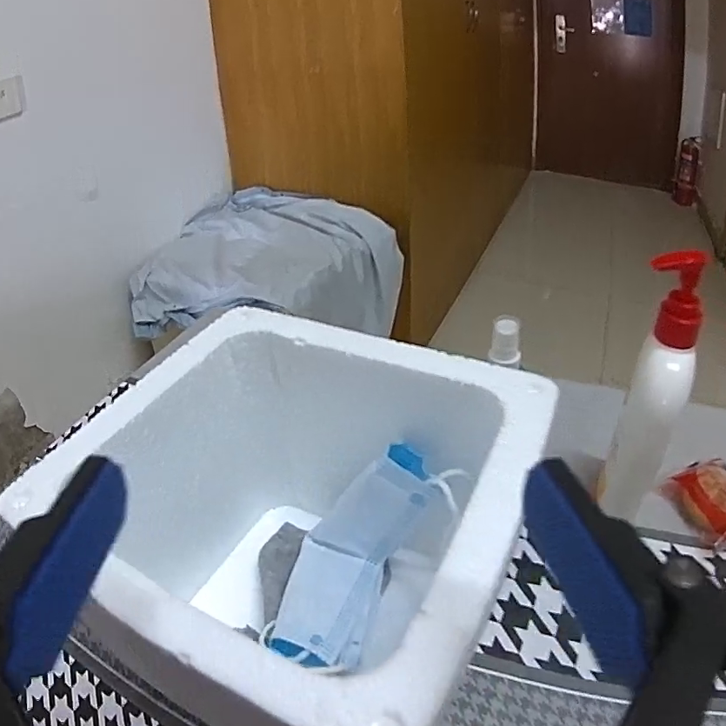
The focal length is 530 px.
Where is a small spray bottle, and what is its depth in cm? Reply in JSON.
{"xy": [505, 340], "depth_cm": 32.3}
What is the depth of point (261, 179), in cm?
159.5
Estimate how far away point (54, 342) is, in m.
1.17
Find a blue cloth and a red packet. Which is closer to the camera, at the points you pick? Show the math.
Blue cloth: pixel (269, 263), depth ~ 126.8 cm
Red packet: pixel (713, 500), depth ~ 29.0 cm
Comparison: 29.0 < 126.8
Closer to the camera: red packet
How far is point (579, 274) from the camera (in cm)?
216.9
